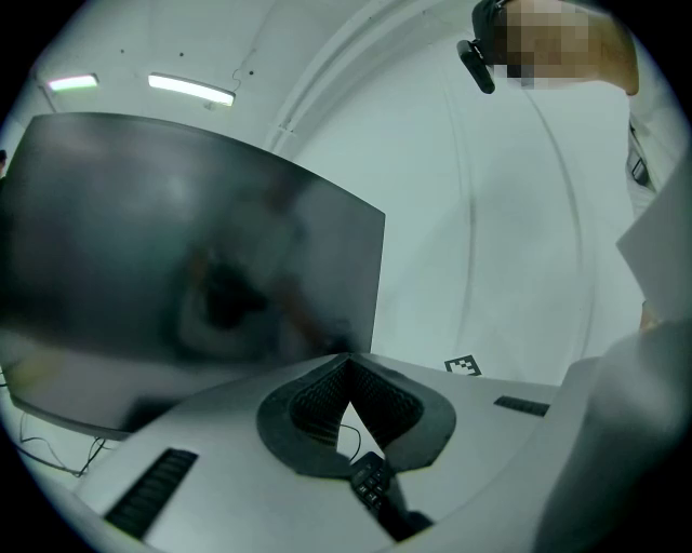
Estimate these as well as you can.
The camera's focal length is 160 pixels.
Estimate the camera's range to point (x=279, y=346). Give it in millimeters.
Approx. 179 millimeters.
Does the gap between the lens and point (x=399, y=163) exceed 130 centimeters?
No.
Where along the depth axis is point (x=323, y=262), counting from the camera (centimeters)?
Approx. 21.5 centimeters.
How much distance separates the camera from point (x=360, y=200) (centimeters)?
Approx. 25.3 centimeters.
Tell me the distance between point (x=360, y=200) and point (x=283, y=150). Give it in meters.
Approx. 2.902 meters.
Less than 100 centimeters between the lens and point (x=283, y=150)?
No.
